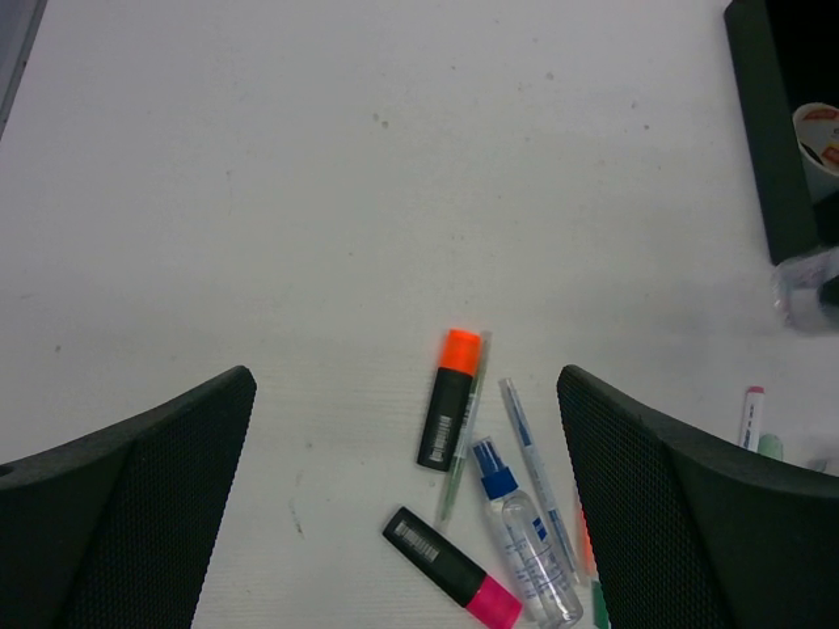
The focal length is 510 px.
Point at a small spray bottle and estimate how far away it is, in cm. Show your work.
Position in the image: (546, 590)
Opposite edges: (500, 545), (543, 525)
Apparent span = sqrt((543 - 500)^2 + (545 - 525)^2) = 47 px
Physical span ≈ 3.2 cm
Depth = focal length * physical span / apparent span = 510 * 3.2 / 47 = 34.7 cm
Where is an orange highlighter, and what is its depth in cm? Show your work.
Position in the image: (462, 350)
Opposite edges: (432, 467), (466, 331)
Apparent span = sqrt((466 - 432)^2 + (467 - 331)^2) = 140 px
Physical span ≈ 10.2 cm
Depth = focal length * physical span / apparent span = 510 * 10.2 / 140 = 37.2 cm
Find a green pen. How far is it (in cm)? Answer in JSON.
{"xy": [459, 461], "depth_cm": 36.8}
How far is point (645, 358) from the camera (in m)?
0.42
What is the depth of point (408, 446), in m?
0.37
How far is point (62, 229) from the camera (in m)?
0.39
